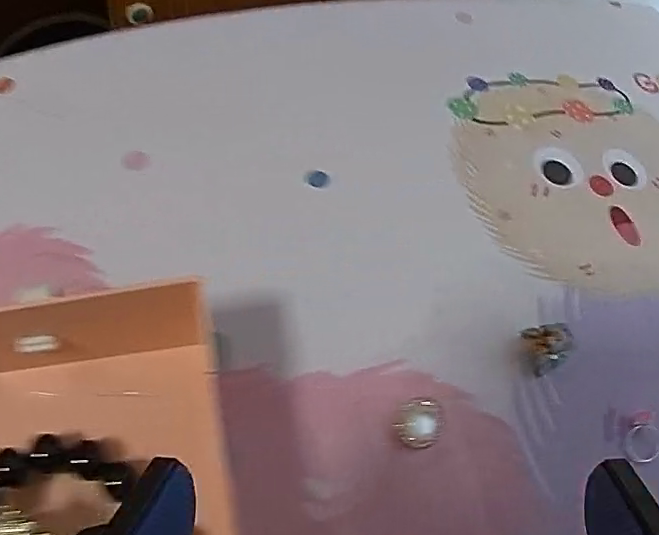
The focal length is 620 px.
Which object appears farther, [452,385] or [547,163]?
[547,163]

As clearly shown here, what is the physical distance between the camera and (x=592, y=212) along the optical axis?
0.300 meters

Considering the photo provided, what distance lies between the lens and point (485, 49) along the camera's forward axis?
36.6 centimetres

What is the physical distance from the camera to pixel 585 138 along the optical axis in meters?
0.331

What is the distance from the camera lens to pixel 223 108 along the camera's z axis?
1.029ft

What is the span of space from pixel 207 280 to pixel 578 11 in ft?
1.141

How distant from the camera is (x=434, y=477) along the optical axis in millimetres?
220

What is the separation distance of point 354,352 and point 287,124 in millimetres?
130

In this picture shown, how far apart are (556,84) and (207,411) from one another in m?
0.285

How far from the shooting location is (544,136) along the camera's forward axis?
32.7 cm

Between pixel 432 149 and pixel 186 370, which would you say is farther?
pixel 432 149

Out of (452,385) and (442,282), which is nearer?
(452,385)

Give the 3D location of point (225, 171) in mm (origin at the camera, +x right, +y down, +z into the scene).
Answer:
(-50, -46, 291)

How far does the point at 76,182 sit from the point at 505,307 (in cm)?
21.1

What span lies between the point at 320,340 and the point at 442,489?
0.251 ft

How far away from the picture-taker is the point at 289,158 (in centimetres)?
29.8

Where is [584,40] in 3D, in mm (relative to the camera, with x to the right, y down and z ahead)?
(177, -164, 389)

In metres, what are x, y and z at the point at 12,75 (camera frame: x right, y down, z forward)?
(-0.189, -0.115, 0.319)

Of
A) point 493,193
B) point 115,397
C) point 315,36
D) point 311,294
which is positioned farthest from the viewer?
point 315,36

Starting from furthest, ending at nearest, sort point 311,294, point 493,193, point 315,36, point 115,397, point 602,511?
point 315,36 > point 493,193 > point 311,294 > point 115,397 > point 602,511

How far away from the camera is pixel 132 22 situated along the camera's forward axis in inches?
29.41

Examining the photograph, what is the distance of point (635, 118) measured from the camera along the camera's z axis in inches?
13.73

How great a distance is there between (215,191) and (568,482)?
202 mm
